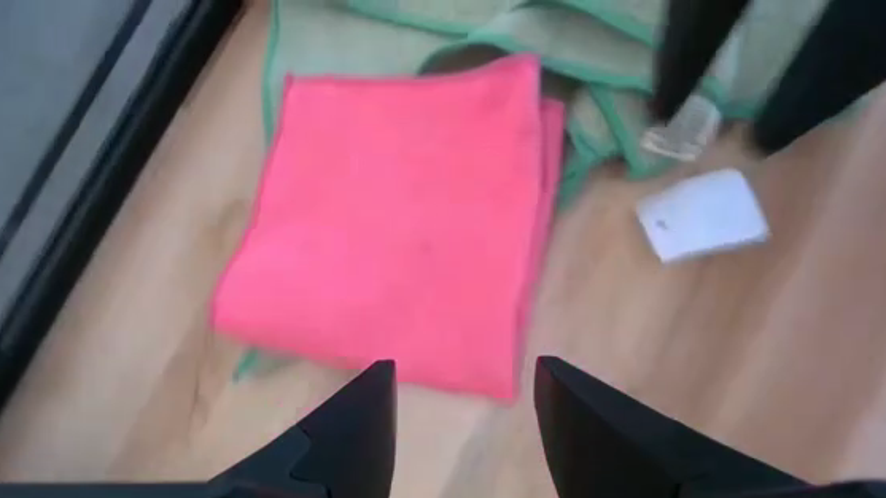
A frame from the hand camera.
gap fingertips the paper tag at <702, 217>: 0.180 metres
gap fingertips the cloth at <384, 268>: 0.144 metres
